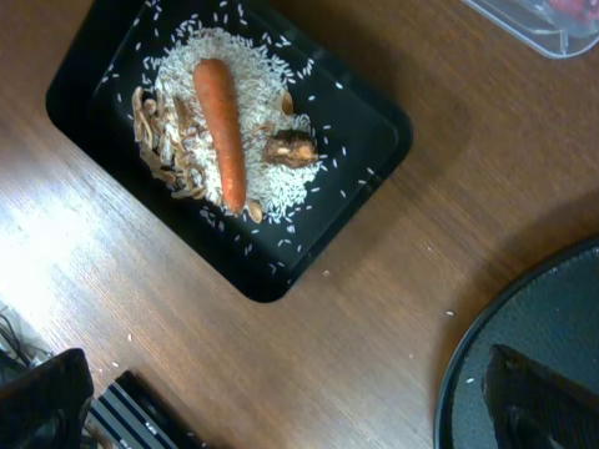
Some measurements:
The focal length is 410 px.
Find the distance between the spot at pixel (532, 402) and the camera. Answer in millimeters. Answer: 78 mm.
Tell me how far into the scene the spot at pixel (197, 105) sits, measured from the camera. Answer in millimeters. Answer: 341 mm.
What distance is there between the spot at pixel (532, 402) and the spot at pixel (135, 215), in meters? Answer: 0.374 m.
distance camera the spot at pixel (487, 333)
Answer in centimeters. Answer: 32.5 cm.
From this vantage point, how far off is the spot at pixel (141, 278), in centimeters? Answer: 39.9 cm.
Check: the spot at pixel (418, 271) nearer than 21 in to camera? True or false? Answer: True.
